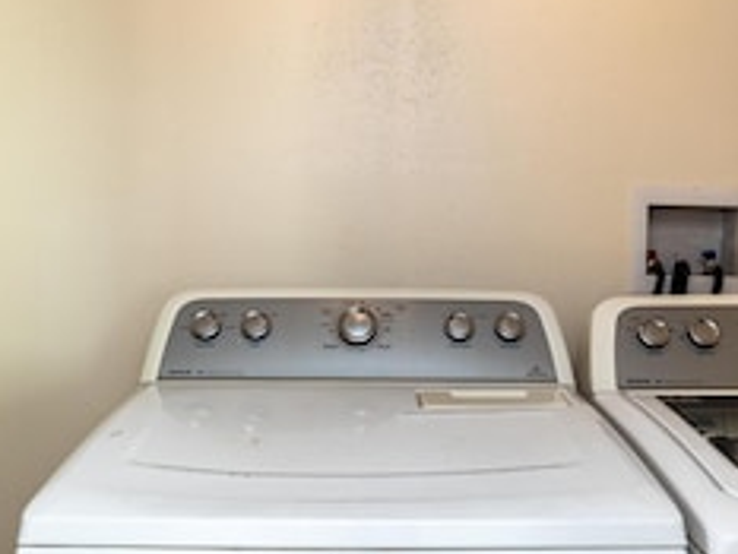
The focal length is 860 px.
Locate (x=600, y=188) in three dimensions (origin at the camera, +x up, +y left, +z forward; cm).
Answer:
(19, -48, 180)

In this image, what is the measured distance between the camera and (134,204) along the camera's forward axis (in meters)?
1.80

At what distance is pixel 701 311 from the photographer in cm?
158

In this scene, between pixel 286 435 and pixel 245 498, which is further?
pixel 286 435

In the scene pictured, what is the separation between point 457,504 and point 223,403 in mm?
545

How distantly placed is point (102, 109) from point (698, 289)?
130 cm

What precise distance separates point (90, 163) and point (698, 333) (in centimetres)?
124

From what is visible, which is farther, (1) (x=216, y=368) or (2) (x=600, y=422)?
(1) (x=216, y=368)

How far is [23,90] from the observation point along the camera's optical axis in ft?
5.78

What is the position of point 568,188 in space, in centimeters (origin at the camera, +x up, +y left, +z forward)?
(19, -42, 180)

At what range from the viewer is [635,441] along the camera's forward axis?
1237 mm

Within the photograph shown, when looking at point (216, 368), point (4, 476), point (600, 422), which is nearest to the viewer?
point (600, 422)

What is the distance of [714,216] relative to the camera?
1838 millimetres

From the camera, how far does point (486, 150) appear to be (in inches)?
70.6

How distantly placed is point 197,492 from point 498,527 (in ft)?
1.09

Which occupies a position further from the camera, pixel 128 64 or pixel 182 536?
pixel 128 64

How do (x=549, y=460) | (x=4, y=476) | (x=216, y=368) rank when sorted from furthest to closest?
(x=4, y=476), (x=216, y=368), (x=549, y=460)

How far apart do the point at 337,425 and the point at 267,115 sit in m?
0.77

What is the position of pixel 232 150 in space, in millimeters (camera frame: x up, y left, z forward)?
(272, 286, 1788)

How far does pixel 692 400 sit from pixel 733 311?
0.69 ft

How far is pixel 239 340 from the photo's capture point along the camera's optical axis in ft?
5.20

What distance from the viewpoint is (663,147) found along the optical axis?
5.86 feet

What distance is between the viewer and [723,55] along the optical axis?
1.76 meters
